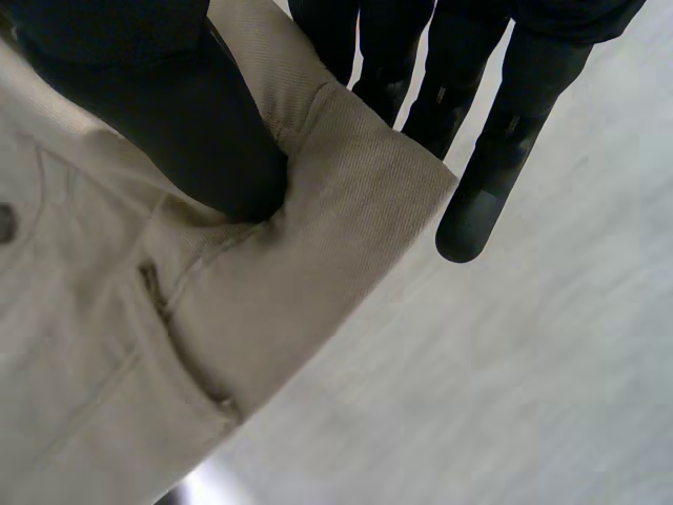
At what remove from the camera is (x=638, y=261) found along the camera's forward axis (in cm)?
51.3

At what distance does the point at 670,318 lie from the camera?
0.505 metres

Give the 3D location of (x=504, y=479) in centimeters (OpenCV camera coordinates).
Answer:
(20.8, 27.9, 49.8)

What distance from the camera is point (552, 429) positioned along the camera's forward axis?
0.501 meters

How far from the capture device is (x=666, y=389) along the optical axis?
49.8cm

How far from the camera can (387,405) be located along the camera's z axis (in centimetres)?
51.4

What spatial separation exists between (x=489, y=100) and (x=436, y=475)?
478 mm

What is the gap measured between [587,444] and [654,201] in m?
0.314

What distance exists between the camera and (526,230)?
1.720 feet

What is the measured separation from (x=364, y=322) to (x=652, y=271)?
1.196 ft

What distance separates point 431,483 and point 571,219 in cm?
37.2

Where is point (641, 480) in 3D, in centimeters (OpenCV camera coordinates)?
(36.8, 27.5, 49.0)

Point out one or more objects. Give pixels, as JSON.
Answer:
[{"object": "beige cloth", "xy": [314, 241]}]

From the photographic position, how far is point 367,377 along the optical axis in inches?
20.39

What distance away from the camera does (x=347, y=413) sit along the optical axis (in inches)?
20.29
